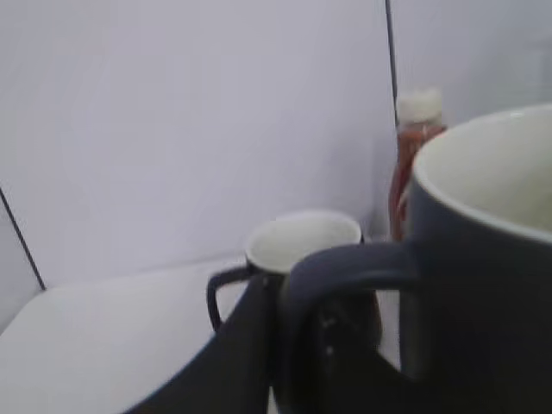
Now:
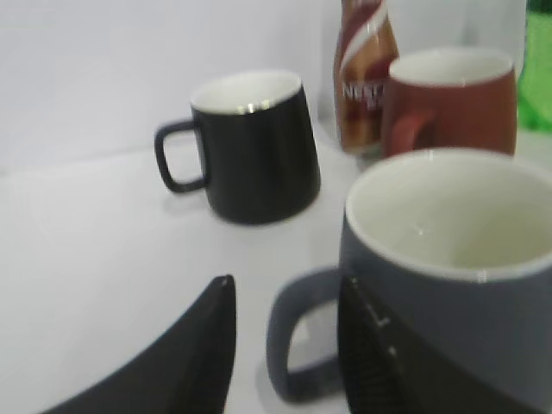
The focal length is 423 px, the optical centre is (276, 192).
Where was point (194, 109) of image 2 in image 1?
[248, 261]
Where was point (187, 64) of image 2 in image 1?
[238, 185]
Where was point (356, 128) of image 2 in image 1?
hidden
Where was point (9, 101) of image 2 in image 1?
[66, 220]
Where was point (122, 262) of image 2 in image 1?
out of view
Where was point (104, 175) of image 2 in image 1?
[151, 296]
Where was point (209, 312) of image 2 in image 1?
on the gripper
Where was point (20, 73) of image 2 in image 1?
[78, 195]
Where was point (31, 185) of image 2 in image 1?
[79, 305]
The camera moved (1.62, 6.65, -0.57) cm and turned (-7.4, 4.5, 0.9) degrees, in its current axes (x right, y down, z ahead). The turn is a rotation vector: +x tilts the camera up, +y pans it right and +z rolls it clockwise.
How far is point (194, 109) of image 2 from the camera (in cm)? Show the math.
Match in image 1: (248, 261)
Lens distortion: small
Without the rotation = (248, 261) rotated by (7.4, -4.5, -0.9) degrees = (216, 207)
Disparity in y = 207 - 109 = 98 px
Pixels from centre = 207 - 192 = 15 px
Depth = (focal length * move down - pixels from centre * move ahead) / disparity = (423 * 6.65 - 15 * (-0.57)) / 98 = (2812.95 - (-8.55)) / 98 = 2821.5 / 98 = 28.8 cm
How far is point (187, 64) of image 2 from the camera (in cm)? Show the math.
Match in image 1: (238, 185)
Lens distortion: small
Without the rotation = (238, 185) rotated by (7.4, -4.5, -0.9) degrees = (203, 130)
Disparity in y = 130 - 64 = 66 px
Pixels from centre = 130 - 192 = -62 px
Depth = (focal length * move down - pixels from centre * move ahead) / disparity = (423 * 6.65 - (-62) * (-0.57)) / 66 = (2812.95 - 35.34) / 66 = 2777.61 / 66 = 42.1 cm
